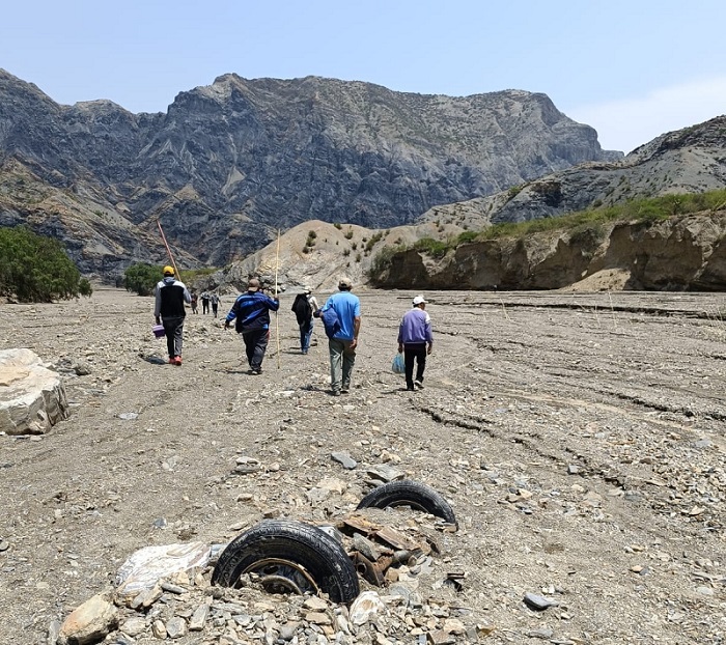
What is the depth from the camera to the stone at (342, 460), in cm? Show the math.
Edges: (333, 451), (355, 468)
Physical span parallel to the image plane: about 32.3 cm
Apparent span = sqrt((355 - 333)^2 + (468 - 451)^2) = 28 px
Focal length: about 610 px
Depth = focal length * physical span / apparent span = 610 * 32.3 / 28 = 703.7 cm
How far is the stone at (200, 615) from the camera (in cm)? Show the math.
Edges: (204, 603), (195, 631)
Physical span parallel to the image plane: about 16.9 cm
Apparent span = sqrt((204 - 195)^2 + (631 - 603)^2) = 29 px
Depth = focal length * physical span / apparent span = 610 * 16.9 / 29 = 355.5 cm
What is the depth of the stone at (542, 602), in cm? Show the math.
Edges: (523, 598), (557, 606)
Physical span parallel to the image plane: about 23.9 cm
Apparent span = sqrt((557 - 523)^2 + (606 - 598)^2) = 35 px
Depth = focal length * physical span / apparent span = 610 * 23.9 / 35 = 416.5 cm
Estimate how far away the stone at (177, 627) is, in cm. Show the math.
Edges: (175, 616), (175, 638)
Physical span parallel to the image plane: about 12.1 cm
Apparent span = 638 - 616 = 22 px
Depth = focal length * physical span / apparent span = 610 * 12.1 / 22 = 335.5 cm
